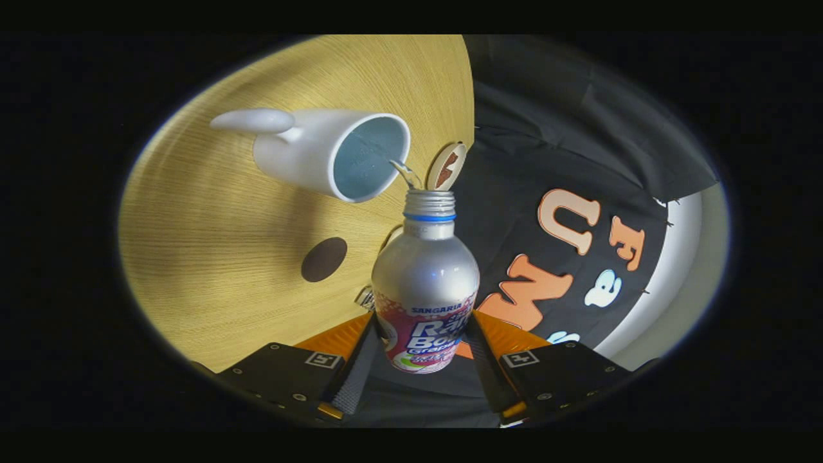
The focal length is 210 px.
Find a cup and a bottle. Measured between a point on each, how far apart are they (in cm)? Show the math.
Cup: pixel (331, 151), depth: about 9.3 cm
Bottle: pixel (424, 283), depth: about 10.0 cm
Offset in the image plane: about 9.1 cm
Depth offset = 10.0 - 9.3 = 0.7 cm
Distance = sqrt(offset in the image plane^2 + depth offset^2) = sqrt(9.1^2 + 0.7^2) = 9.1 cm
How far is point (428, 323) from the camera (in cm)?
10.6
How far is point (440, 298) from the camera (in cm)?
10.1
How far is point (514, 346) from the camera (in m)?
0.084
